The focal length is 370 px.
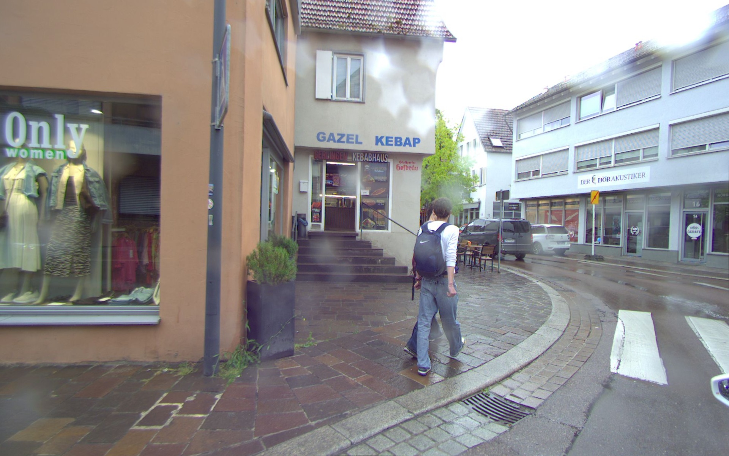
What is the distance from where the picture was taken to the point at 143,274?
18.8 feet

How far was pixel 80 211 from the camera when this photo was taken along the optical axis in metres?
4.31

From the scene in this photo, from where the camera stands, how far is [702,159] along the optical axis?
15132 millimetres

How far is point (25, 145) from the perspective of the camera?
3799mm

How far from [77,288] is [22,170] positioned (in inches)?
55.2

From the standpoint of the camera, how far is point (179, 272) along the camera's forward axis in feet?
12.6

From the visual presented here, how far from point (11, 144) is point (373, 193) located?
8462mm

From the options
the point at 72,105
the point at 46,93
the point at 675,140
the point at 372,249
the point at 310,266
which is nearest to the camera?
the point at 46,93

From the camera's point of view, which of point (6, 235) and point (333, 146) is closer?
point (6, 235)

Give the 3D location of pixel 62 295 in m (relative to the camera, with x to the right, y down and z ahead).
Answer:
(-3.53, 0.71, 4.32)

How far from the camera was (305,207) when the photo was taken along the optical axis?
1104cm

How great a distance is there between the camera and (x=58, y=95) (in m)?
3.82

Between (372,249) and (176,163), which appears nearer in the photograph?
(176,163)

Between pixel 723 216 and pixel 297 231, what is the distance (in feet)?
57.4

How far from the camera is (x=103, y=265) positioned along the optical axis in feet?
15.6

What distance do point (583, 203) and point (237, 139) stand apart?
2269 centimetres

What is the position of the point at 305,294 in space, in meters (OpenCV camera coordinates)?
(-1.87, 1.85, 11.24)

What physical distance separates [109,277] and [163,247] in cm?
189

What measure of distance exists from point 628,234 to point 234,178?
24.0 meters

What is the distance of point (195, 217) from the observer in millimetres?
3854

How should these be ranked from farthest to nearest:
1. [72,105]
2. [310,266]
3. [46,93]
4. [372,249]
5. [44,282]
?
[372,249] > [310,266] > [44,282] > [72,105] > [46,93]

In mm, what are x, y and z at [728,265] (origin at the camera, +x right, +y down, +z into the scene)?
(14358, 1324, 14868)

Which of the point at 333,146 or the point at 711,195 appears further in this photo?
the point at 711,195
